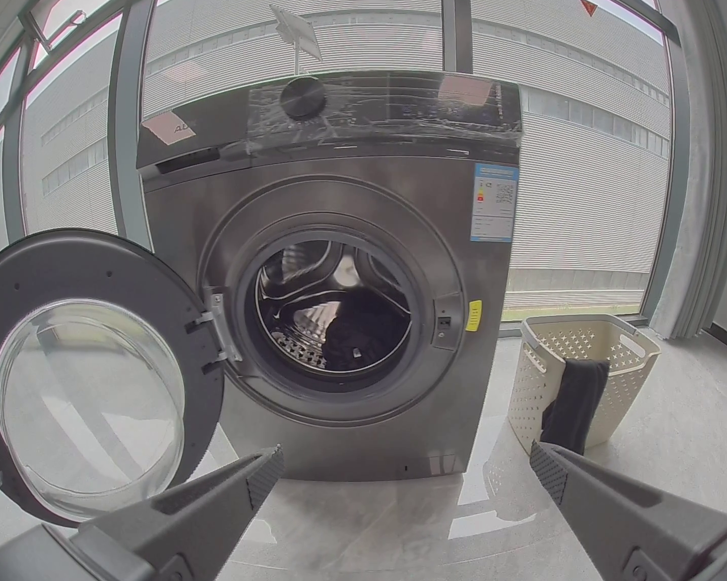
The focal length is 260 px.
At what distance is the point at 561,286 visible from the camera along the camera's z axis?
1171 millimetres

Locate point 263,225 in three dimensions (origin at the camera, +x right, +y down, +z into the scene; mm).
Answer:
(-146, -96, 378)

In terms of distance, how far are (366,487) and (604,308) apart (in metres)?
1.644

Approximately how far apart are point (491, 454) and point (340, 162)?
30.90 inches

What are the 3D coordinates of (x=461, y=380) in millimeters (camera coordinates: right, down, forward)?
(176, 163, 440)

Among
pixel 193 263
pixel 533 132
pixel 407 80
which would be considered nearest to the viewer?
pixel 407 80

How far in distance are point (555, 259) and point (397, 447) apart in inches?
47.44

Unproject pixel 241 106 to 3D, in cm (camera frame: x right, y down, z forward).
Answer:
(-17.2, -25.1, 31.2)

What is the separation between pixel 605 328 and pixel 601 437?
0.346m

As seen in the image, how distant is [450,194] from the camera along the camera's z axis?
0.336 metres

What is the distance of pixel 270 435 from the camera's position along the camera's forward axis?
0.522 m

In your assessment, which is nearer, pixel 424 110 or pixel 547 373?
pixel 424 110

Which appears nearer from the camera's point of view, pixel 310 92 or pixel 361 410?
pixel 310 92

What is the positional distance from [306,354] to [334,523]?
1.337 feet

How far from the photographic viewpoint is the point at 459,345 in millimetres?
417

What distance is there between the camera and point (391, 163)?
329 millimetres

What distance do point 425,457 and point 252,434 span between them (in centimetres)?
40.1

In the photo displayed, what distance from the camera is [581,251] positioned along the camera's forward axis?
1.100 meters

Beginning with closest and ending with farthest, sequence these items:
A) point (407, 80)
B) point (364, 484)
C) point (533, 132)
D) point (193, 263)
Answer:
point (407, 80) → point (193, 263) → point (364, 484) → point (533, 132)

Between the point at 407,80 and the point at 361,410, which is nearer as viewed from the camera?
the point at 407,80

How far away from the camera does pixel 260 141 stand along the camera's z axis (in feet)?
1.060

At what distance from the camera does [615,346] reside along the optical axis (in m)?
0.585

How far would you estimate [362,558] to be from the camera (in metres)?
0.391
